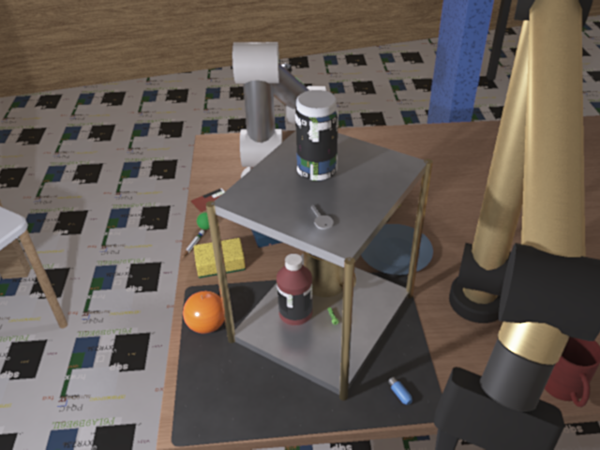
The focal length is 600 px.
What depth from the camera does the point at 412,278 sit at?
1.18 metres

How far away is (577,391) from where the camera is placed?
100.7 cm

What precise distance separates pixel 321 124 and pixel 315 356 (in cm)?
44.0

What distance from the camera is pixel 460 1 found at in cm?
186.0

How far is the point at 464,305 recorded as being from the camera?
3.780ft

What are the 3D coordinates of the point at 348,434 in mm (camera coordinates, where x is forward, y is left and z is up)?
(997, -81, -351)

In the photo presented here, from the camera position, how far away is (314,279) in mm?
1175

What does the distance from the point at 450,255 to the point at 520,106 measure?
1.544 ft

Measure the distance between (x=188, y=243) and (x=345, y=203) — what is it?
548 millimetres

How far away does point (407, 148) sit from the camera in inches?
63.91

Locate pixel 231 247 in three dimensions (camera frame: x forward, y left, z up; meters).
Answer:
(1.284, 0.148, -0.049)

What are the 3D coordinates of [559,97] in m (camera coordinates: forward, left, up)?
(0.711, -0.313, 0.154)

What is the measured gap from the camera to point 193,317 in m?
1.12

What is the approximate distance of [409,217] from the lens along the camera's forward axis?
140.7 cm

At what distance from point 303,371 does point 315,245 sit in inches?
12.66

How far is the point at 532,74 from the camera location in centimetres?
75.5

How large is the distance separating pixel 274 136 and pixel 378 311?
49.1cm

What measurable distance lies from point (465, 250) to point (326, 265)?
0.26 meters
